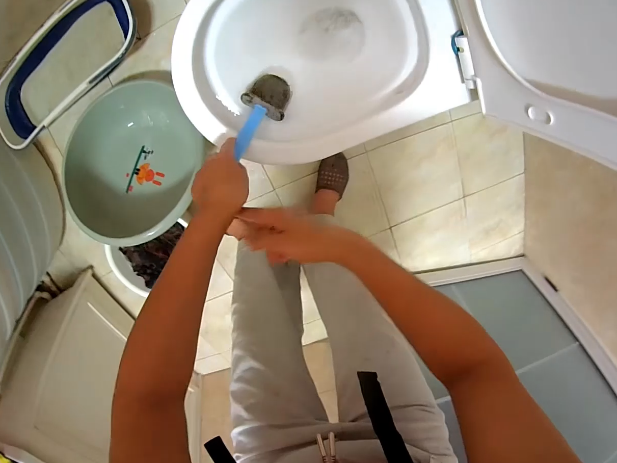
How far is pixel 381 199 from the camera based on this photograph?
1017 millimetres

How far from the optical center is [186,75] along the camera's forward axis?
0.41 meters

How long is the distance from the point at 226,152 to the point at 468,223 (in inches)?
39.48

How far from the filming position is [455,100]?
45.4 centimetres

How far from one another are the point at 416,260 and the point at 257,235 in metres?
0.93

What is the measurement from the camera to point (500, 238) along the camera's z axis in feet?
3.79

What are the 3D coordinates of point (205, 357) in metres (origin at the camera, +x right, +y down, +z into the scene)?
(-0.487, 0.579, 1.318)

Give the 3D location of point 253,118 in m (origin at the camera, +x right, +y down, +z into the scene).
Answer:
(-0.092, -0.183, 0.483)

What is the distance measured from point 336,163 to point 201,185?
583 millimetres

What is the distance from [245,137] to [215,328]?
100.6cm

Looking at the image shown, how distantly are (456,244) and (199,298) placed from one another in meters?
1.08

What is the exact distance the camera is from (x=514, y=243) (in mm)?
1200

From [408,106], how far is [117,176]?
30.86 inches

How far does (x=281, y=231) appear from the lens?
362 mm

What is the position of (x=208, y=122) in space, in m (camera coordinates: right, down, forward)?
(-0.158, -0.167, 0.448)

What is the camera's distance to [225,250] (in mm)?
1054

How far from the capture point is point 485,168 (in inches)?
38.86

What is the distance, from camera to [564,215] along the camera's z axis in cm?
86.5
